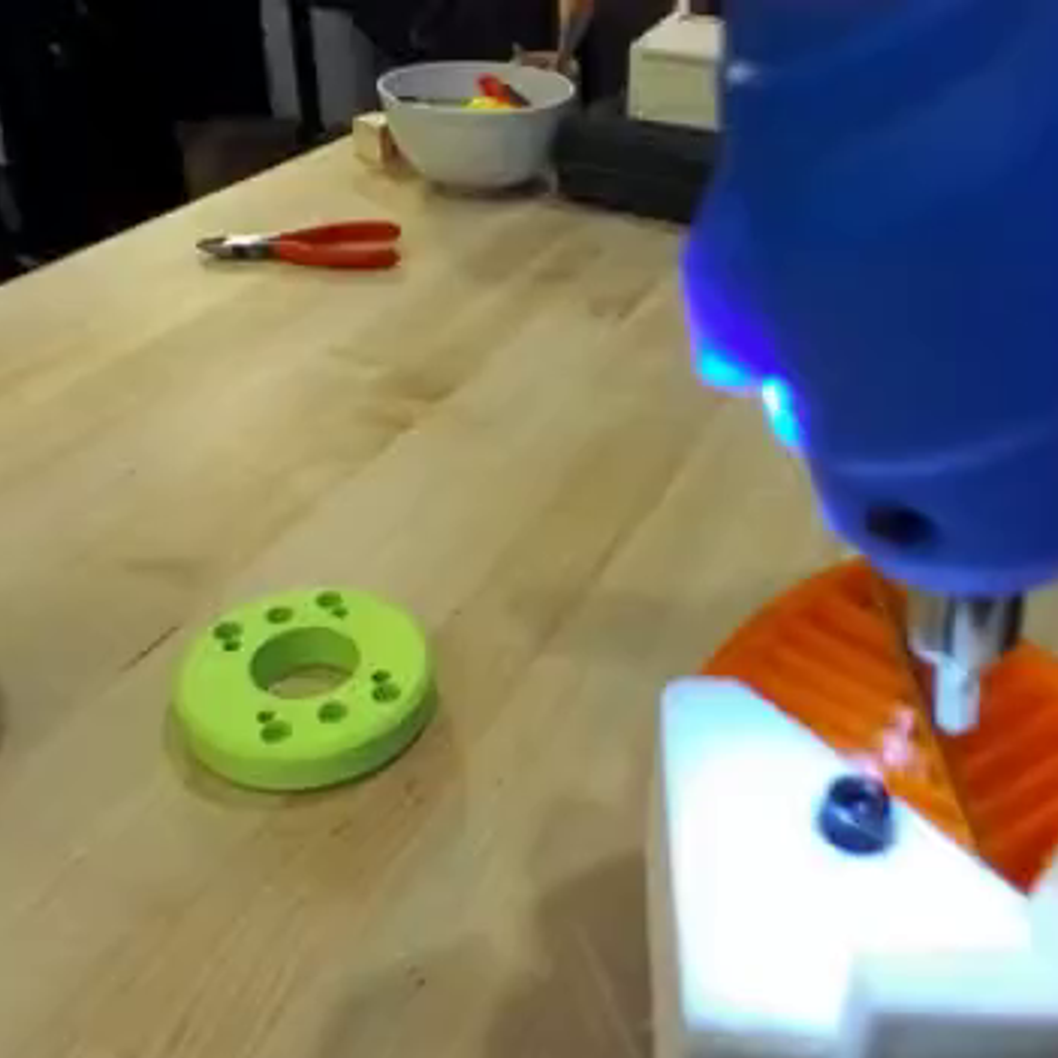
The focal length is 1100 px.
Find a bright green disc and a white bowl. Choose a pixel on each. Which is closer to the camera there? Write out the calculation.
Bright green disc: at (305, 694), depth ≈ 39.6 cm
White bowl: at (474, 149), depth ≈ 80.8 cm
Depths: 39.6 < 80.8
Closer to the camera: bright green disc
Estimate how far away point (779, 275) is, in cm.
8.4
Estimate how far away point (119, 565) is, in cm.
45.7
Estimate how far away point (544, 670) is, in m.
0.42
